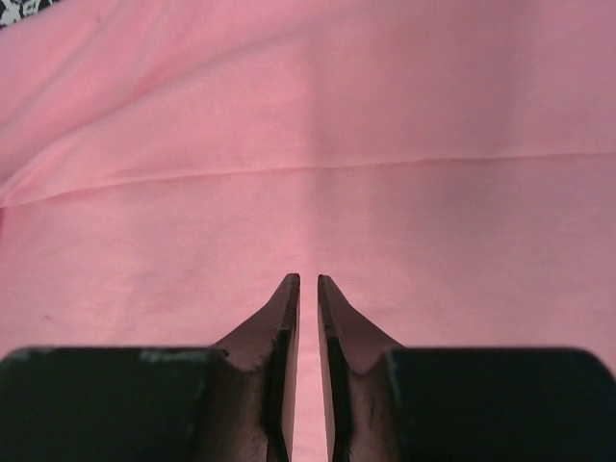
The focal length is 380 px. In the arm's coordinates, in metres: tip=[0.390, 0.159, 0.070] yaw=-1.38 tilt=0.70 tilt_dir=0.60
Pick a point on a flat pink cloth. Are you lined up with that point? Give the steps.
Flat pink cloth: pixel (308, 144)
Where the gripper would land if lowered straight down: (341, 248)
Offset right in the picture ≈ -0.017 m
Offset up in the picture ≈ 0.053 m
Picture right, in the arm's axes = (cos(yaw), sin(yaw)) = (cos(-1.38), sin(-1.38)) = (0.190, -0.982)
Picture up, in the arm's axes = (-sin(yaw), cos(yaw)) = (0.982, 0.190)
Move = offset right × picture right + offset up × picture up = -0.017 × (0.190, -0.982) + 0.053 × (0.982, 0.190) = (0.049, 0.027) m
New position = tip + move = (0.390, 0.159) + (0.049, 0.027) = (0.439, 0.186) m
Length of the move = √(0.049² + 0.027²) = 0.056 m
Lined up (within 0.02 m)? 0.056 ≥ 0.02, so no
